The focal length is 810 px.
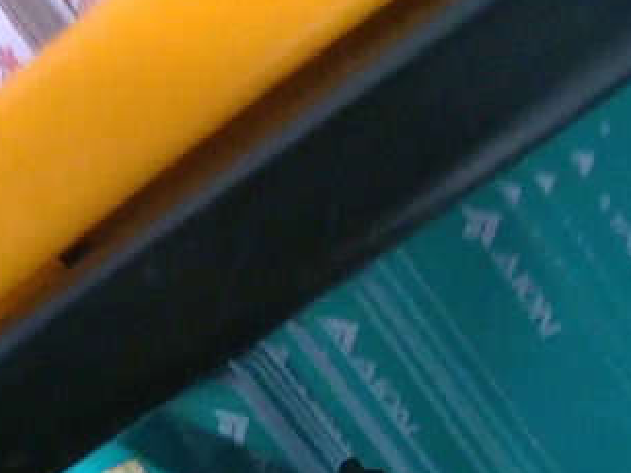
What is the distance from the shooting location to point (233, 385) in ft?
0.327

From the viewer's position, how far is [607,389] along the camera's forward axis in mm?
102

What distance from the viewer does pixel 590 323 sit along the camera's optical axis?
100 mm

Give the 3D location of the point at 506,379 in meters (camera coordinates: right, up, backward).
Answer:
(0.022, -0.017, -0.101)

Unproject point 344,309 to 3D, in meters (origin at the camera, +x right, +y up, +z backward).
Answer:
(0.003, -0.009, -0.098)

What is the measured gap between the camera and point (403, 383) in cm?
10.1

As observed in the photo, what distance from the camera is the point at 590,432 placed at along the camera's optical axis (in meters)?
0.103

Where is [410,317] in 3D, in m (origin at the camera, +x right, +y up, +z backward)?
(0.011, -0.010, -0.099)

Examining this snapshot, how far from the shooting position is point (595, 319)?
100 millimetres

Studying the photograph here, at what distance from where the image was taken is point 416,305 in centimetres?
9.8

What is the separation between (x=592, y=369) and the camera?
0.101m

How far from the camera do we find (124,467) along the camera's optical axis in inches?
4.04
